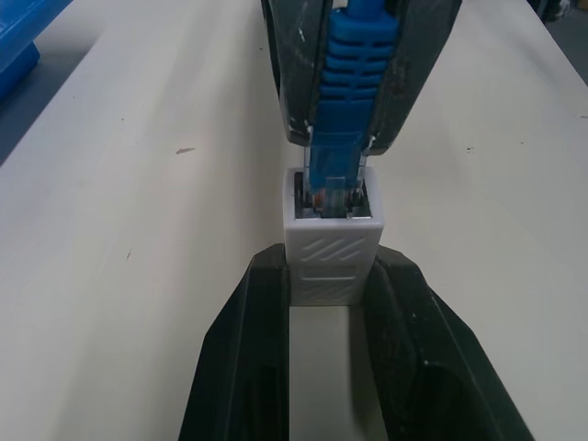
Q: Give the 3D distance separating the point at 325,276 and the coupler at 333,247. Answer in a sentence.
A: My estimate is 0.01 m.
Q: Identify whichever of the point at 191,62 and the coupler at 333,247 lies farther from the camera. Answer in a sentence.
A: It would be the point at 191,62.
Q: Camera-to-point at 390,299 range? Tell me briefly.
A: 0.07 m or so.
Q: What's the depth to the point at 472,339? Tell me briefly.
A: Maybe 0.06 m.
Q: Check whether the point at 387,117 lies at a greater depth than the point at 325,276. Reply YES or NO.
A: NO
